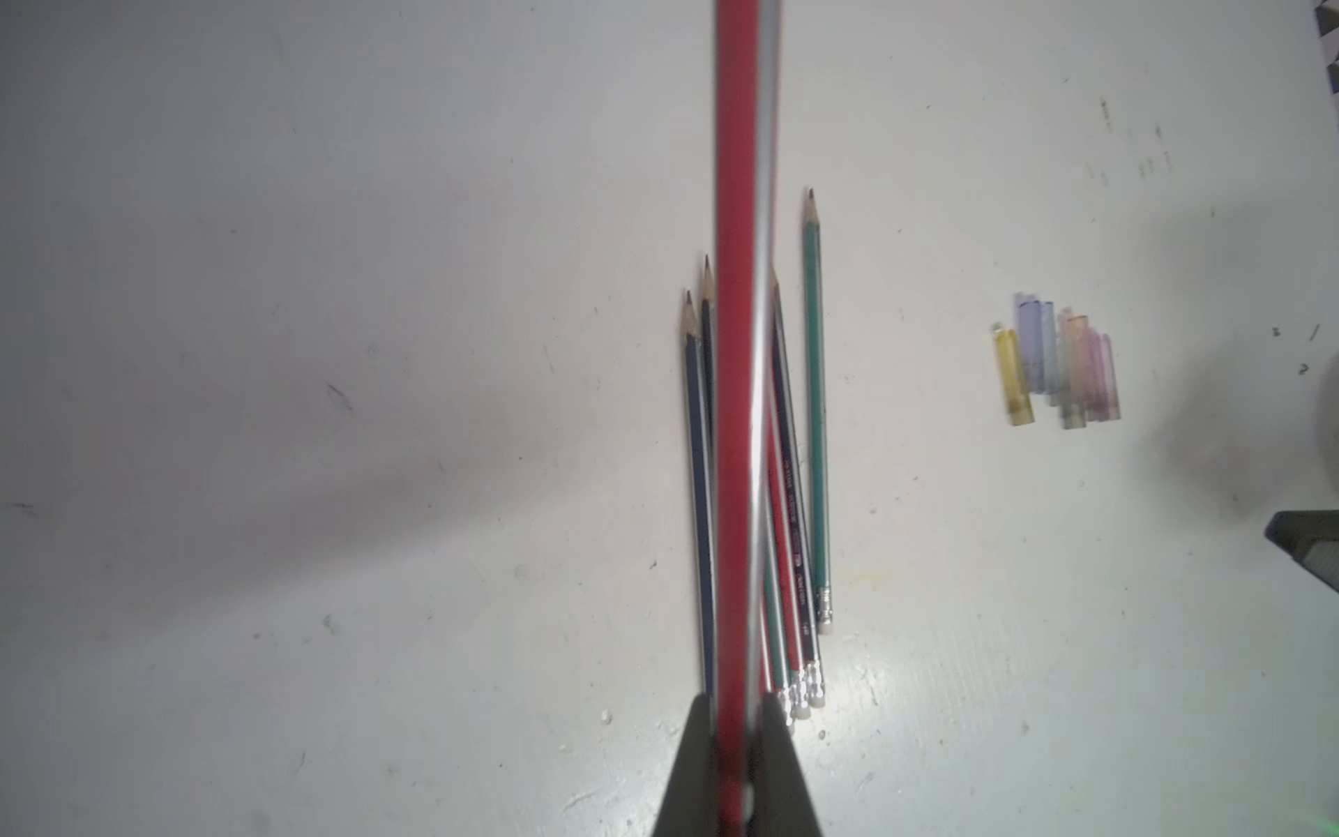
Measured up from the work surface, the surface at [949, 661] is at 0.0 centimetres.
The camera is 18.8 centimetres above the work surface.
